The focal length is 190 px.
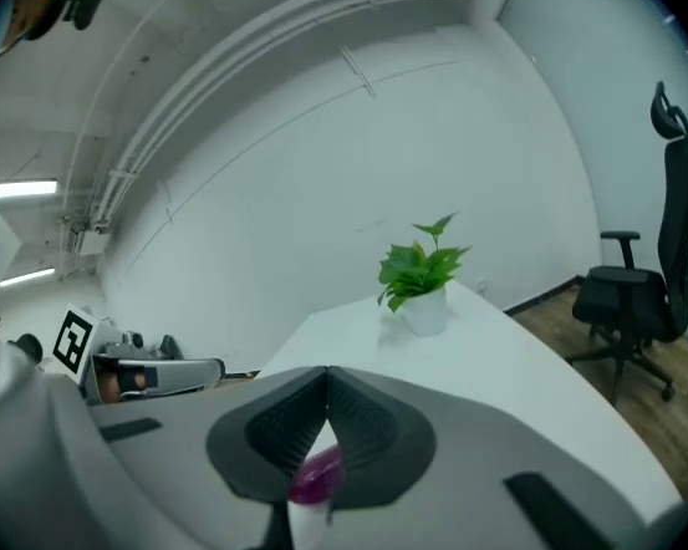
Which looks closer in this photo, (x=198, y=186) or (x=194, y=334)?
(x=198, y=186)

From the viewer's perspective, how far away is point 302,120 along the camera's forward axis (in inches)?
50.23

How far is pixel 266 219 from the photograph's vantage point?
150.0 cm

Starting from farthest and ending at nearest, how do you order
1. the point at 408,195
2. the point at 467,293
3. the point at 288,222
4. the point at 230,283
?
the point at 230,283 → the point at 288,222 → the point at 408,195 → the point at 467,293

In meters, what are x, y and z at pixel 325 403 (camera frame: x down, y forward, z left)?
(0.076, 0.098, 0.010)

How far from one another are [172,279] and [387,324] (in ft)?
9.001

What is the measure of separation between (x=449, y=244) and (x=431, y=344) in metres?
1.149

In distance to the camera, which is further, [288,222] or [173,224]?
[173,224]

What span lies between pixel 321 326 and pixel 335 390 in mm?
582

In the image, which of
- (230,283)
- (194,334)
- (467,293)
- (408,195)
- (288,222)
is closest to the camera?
(467,293)

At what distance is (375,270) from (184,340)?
2768 millimetres

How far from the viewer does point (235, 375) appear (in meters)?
1.978

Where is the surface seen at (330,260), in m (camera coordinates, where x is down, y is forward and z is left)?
(-0.113, 1.468, 0.107)

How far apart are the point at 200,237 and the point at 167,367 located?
7.028ft

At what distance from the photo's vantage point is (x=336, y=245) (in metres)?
1.435

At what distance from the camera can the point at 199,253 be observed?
68.14 inches

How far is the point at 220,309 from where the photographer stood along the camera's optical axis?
1.810m

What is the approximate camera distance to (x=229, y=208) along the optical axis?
5.096 ft

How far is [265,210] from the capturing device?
4.882 feet

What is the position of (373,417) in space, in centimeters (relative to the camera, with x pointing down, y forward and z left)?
(5.7, 6.4, -1.3)

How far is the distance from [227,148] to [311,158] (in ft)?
3.087

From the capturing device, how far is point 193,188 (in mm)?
1598

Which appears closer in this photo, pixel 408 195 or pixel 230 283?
pixel 408 195
